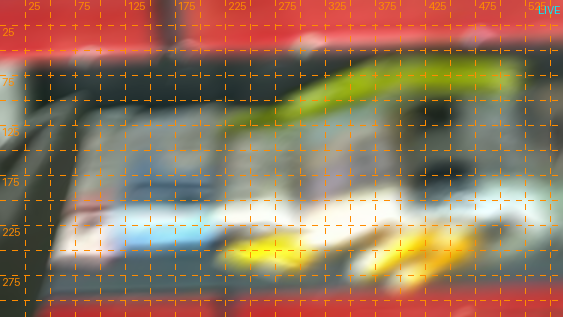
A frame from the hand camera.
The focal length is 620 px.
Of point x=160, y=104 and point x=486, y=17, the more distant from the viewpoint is point x=160, y=104.
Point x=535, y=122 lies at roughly 76.4 cm from the camera.
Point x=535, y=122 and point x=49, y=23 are 59.9 cm apart.
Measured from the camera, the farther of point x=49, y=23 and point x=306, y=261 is point x=306, y=261.
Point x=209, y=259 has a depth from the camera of 71.6 cm.
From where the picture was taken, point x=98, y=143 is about 76.4 cm away.
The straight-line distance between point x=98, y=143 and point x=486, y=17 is 52.9 cm.
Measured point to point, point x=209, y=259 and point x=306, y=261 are 11.2 cm apart.
